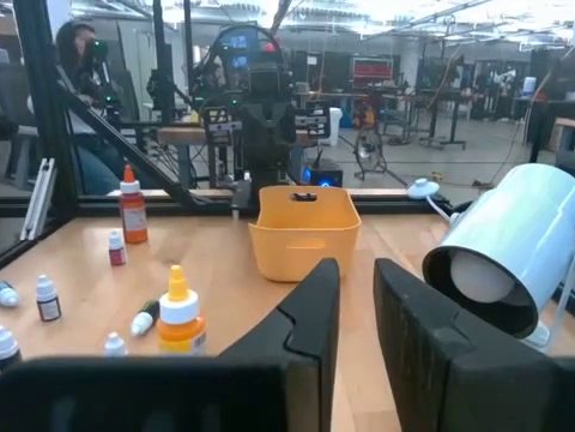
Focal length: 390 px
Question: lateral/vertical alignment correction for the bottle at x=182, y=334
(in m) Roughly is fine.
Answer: 0.11 left, 0.12 down

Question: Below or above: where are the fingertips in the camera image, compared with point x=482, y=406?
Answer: above

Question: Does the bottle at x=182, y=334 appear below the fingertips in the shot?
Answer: yes

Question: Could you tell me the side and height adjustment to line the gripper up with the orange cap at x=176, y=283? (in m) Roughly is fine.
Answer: 0.11 left, 0.09 down

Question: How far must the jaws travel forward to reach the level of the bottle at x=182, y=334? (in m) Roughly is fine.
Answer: 0.13

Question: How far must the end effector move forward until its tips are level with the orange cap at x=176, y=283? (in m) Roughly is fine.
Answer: 0.14

